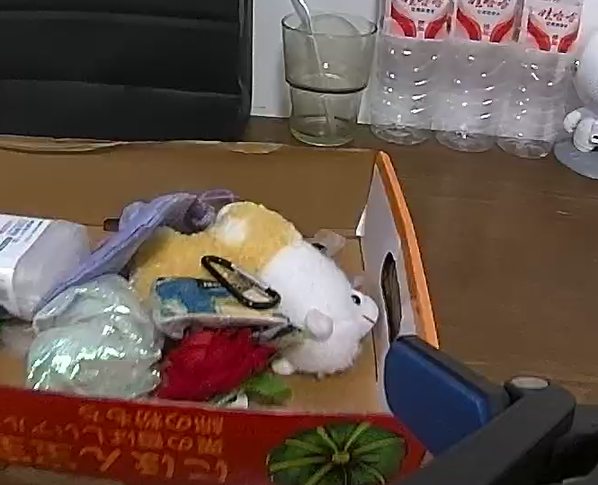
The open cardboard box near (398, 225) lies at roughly 38.3 centimetres from the camera.
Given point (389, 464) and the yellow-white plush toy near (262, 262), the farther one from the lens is the yellow-white plush toy near (262, 262).
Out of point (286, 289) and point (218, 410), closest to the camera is point (218, 410).
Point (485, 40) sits 56.5 centimetres from the camera.
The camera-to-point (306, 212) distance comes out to 47.3 centimetres.
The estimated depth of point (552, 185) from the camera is 58.6 centimetres.
